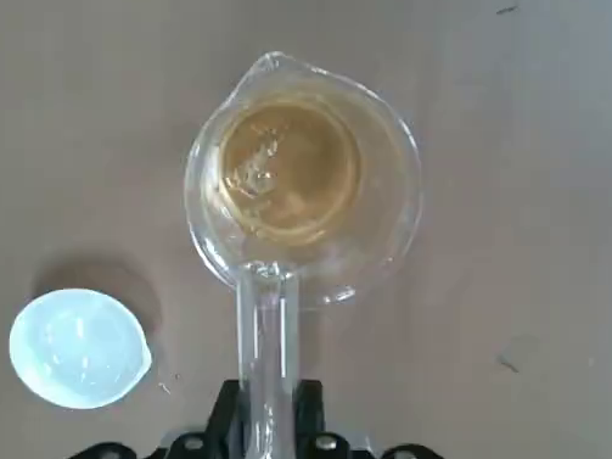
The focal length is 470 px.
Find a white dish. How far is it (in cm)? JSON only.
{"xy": [79, 350], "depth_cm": 24.1}
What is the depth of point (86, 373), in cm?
24.5
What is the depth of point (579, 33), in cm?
24.5
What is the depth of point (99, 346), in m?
0.241
